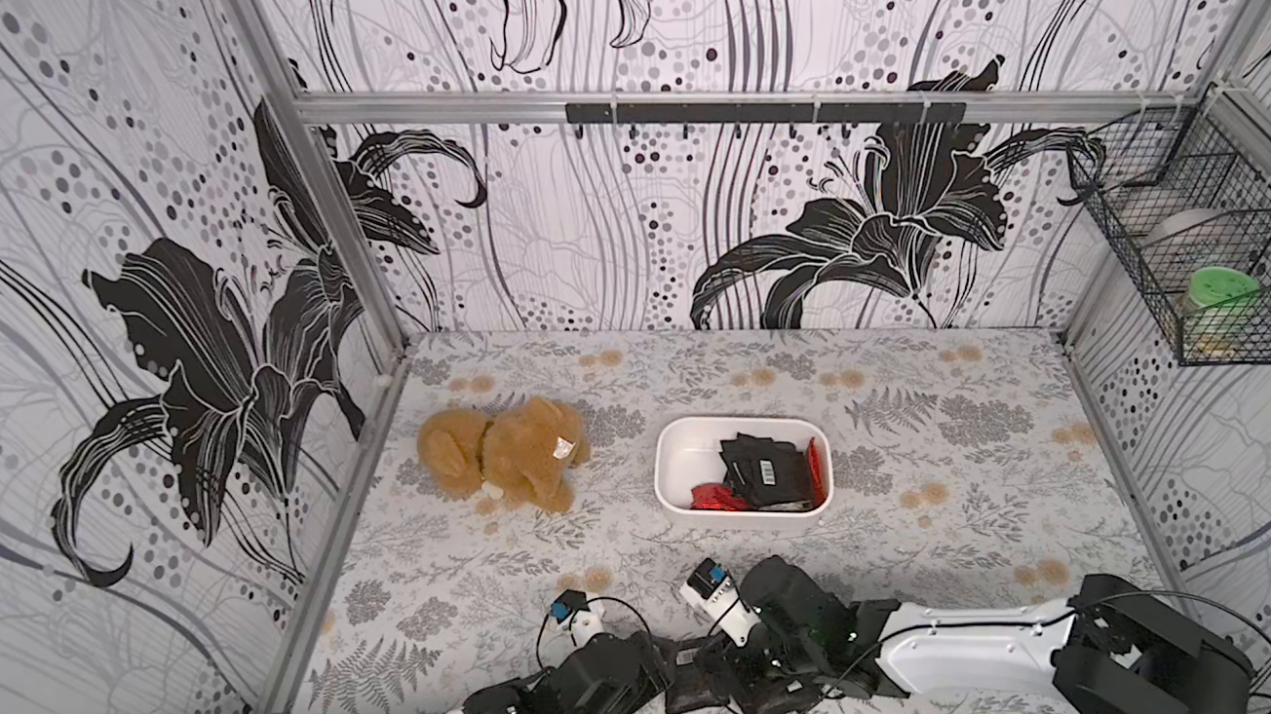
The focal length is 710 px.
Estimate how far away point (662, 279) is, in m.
1.189
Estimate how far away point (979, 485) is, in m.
1.045
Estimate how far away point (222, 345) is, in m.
0.825
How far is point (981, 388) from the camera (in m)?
1.160
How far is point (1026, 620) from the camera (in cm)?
52.5
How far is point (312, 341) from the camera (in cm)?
103.3
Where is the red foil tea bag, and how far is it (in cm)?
(704, 495), 100.2 cm
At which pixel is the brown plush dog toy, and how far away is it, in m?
(530, 453), 0.943 m
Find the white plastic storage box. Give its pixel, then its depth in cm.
(686, 449), 106.7 cm
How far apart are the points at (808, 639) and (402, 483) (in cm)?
67.2
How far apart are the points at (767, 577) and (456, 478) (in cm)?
50.0
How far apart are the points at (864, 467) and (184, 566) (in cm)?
86.4
